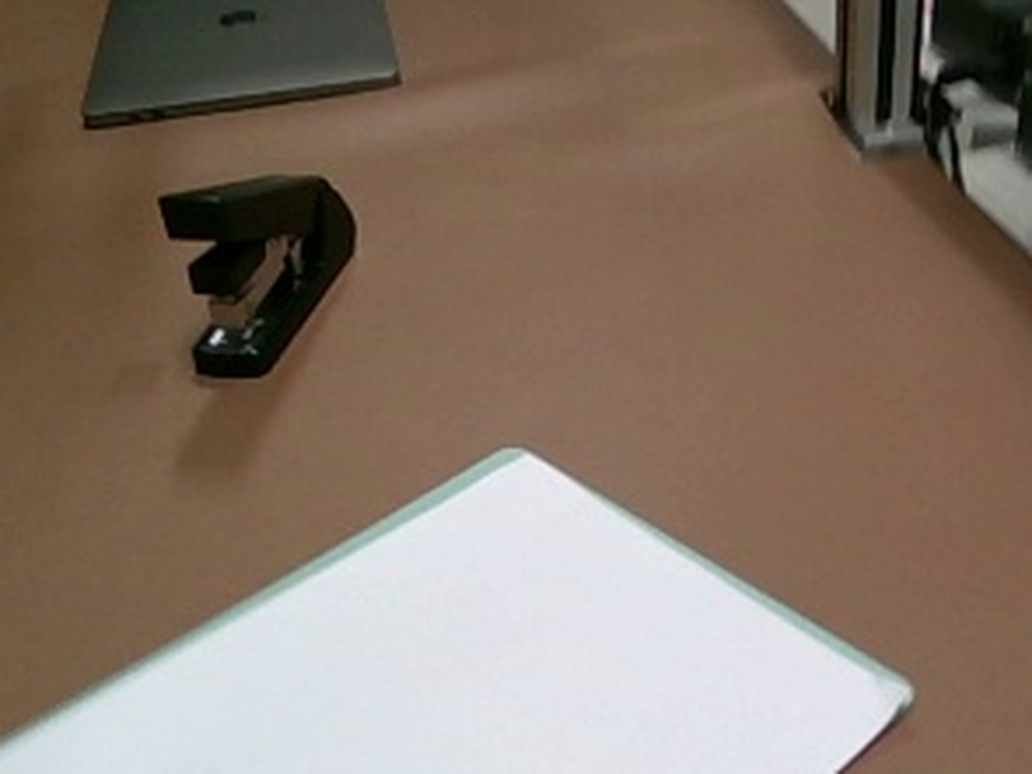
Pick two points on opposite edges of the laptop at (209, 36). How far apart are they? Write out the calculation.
Physical size ≈ 21.0 cm
Edge pixels: (96, 53), (384, 12)
Size in pixels = √((384 − 96)² + (53 − 12)²) = 291 px
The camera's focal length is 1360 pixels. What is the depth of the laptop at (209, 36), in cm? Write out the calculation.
Distance = focal length × physical size ÷ size in pixels = 1360 × 21.0 ÷ 291 = 98.1 cm
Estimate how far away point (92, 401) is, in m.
0.64
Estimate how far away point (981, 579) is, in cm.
52.0
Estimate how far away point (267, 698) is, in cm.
48.0
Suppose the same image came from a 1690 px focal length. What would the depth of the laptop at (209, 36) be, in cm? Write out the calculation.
Distance = focal length × physical size ÷ size in pixels = 1690 × 21.0 ÷ 291 = 122.0 cm
